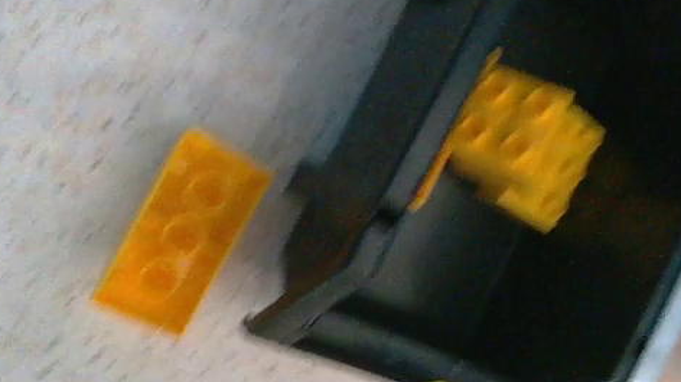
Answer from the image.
Before I do anything, I need to know how wide the yellow studded plastic brick at (208, 189) is.
=> 3.0 centimetres
how long is the yellow studded plastic brick at (208, 189) actually, not in the image
=> 6.2 centimetres
The yellow studded plastic brick at (208, 189) is how far from the camera?
=> 18.2 centimetres
